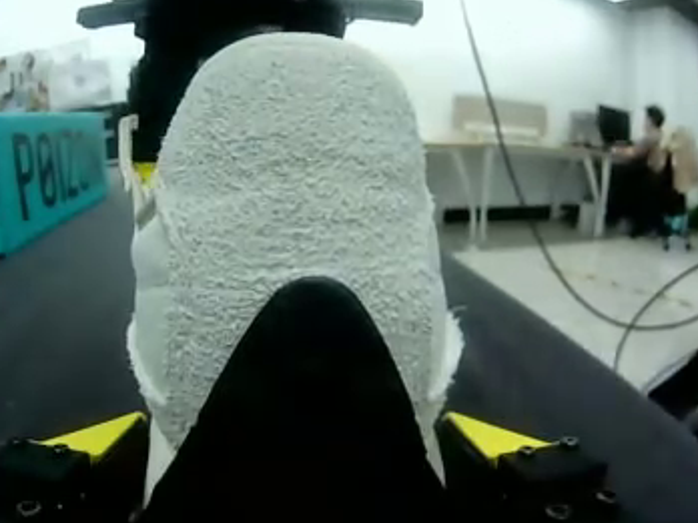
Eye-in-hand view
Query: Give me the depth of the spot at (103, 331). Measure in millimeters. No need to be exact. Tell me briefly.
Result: I'd say 207 millimeters.
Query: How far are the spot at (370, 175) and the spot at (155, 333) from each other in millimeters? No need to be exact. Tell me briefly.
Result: Looks like 57 millimeters.
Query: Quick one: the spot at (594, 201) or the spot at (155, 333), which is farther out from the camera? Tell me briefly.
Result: I'd go with the spot at (594, 201).
